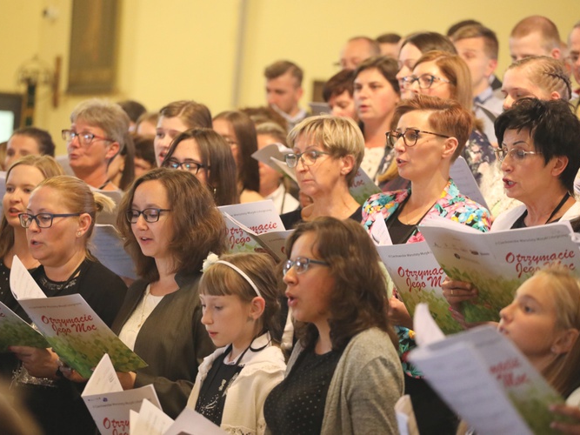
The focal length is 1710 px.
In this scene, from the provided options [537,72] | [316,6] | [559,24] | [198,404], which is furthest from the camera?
[316,6]

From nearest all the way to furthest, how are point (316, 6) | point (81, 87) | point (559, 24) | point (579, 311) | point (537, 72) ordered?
point (579, 311) < point (537, 72) < point (559, 24) < point (316, 6) < point (81, 87)

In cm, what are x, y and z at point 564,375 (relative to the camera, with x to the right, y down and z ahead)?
(61, 35, 379)

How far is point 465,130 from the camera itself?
6.16 m

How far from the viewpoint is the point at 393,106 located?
8.48 m

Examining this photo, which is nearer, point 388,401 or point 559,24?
point 388,401

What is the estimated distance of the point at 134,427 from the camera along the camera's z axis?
4444 millimetres

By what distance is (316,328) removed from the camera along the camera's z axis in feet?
15.3

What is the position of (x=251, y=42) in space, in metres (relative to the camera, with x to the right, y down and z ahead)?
(-0.37, -1.68, 16.39)

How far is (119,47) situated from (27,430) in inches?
592

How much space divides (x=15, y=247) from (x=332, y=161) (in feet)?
4.98

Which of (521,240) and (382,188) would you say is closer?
(521,240)

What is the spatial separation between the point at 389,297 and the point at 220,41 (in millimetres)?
11456

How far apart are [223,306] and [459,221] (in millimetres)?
926

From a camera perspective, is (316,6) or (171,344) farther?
(316,6)

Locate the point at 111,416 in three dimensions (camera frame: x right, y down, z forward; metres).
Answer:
(-0.50, 0.56, 4.85)

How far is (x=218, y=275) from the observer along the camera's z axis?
5180 mm

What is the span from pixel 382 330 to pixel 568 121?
48.9 inches

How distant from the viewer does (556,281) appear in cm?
388

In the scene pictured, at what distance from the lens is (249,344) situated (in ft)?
17.1

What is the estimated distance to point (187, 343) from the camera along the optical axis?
18.3 ft

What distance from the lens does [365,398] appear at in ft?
13.8

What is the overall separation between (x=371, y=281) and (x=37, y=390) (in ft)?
6.57
